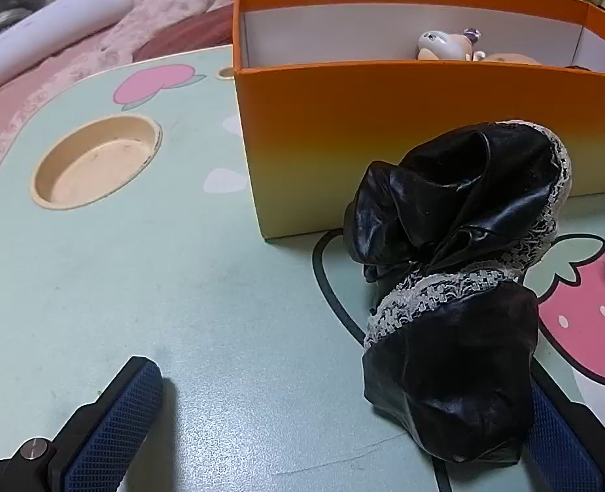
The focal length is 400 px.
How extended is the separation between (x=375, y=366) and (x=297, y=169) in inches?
2.61

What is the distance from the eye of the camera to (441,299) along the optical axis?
0.082 metres

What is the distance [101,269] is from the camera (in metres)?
0.143

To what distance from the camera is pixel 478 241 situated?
0.080 meters

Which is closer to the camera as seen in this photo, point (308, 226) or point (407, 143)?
point (407, 143)

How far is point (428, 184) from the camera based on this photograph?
84 millimetres

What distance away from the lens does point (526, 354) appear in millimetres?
80

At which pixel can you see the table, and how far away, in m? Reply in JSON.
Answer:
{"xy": [105, 297], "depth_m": 0.135}

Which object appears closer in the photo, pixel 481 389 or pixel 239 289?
pixel 481 389

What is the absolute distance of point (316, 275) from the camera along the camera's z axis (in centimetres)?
13.7

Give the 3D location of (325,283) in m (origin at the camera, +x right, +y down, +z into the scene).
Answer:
(0.008, 0.013, 0.135)

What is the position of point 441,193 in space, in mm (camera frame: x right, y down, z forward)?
(30, -11, 82)

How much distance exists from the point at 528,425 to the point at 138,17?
34.82 inches

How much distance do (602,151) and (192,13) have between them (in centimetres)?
80.0

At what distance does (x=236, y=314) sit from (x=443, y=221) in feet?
0.242

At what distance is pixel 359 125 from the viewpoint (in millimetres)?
117

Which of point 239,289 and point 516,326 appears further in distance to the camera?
point 239,289

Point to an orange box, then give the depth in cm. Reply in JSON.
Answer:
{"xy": [378, 111], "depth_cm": 11.4}

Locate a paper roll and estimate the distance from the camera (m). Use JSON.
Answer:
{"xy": [40, 36], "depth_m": 0.748}

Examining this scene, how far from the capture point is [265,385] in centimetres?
11.3
